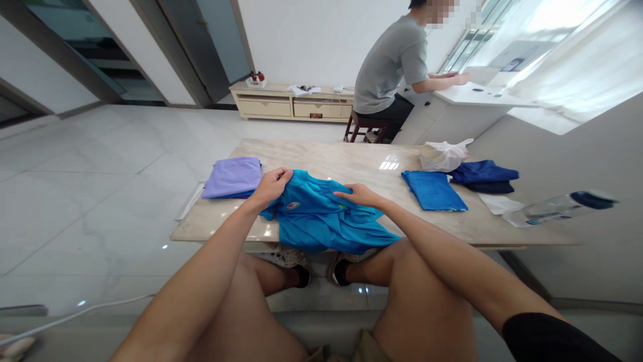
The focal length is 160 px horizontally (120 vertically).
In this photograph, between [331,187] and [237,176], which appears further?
[237,176]

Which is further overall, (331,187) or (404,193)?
(404,193)

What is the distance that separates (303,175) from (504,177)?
2.792 feet

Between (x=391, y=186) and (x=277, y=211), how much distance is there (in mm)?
479

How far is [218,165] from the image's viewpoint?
2.097 feet

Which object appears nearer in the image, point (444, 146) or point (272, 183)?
point (272, 183)

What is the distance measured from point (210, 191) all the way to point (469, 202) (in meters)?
0.982

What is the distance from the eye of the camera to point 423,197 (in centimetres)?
60.8

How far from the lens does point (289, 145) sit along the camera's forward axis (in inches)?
33.57

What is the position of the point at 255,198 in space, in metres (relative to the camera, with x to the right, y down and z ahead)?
(-0.132, 0.047, 0.324)

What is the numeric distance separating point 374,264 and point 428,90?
47.59 inches

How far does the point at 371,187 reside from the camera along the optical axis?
0.664 m

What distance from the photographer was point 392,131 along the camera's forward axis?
1.376 m

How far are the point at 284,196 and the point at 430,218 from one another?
0.523m

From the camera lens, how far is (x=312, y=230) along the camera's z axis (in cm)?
48.0

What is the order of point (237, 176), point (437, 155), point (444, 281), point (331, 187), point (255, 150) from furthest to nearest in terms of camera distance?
point (255, 150) > point (437, 155) > point (237, 176) > point (331, 187) > point (444, 281)

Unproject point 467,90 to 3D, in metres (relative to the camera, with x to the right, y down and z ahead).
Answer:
(0.915, -0.745, 0.964)

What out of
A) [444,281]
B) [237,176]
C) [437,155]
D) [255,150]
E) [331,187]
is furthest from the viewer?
[255,150]

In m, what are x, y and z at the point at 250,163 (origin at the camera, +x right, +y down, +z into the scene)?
(-0.279, -0.098, 0.637)

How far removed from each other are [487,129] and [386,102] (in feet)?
2.059

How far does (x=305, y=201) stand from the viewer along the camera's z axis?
0.459m

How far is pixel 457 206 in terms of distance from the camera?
0.587 m

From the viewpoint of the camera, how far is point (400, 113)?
118.6 centimetres
